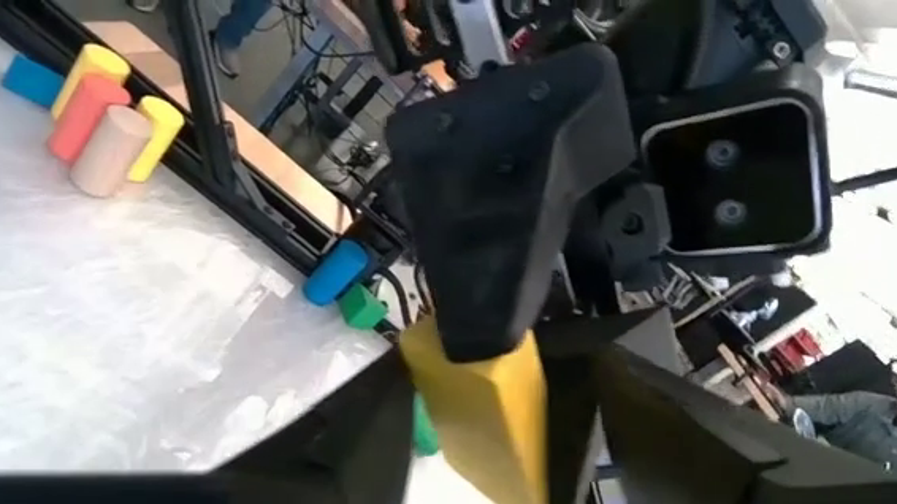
> Is the green block at pixel (x=363, y=309) narrow enough for gripper fingers that max out at 3 cm? Format: JSON
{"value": false}
> Which side of the image would the blue cylinder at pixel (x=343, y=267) move toward on its way to the blue block at pixel (x=32, y=80), the left or the right? Format: JSON
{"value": "left"}
> Given that the green block at pixel (x=363, y=309) won't move, must the tan round-faced block at pixel (x=124, y=132) go left or right to reach it? Format: JSON
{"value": "right"}
> To reach the tan round-faced block at pixel (x=124, y=132), which vertical direction in the picture must the blue cylinder travel? Format: JSON
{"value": "up"}
> Direction in the image for moving the green block at pixel (x=363, y=309) to the tan round-faced block at pixel (x=124, y=132)? Answer up or down. Format: JSON
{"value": "up"}
> On screen, is the blue block at pixel (x=32, y=80) positioned down or up compared with the blue cylinder? Format: JSON
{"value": "up"}
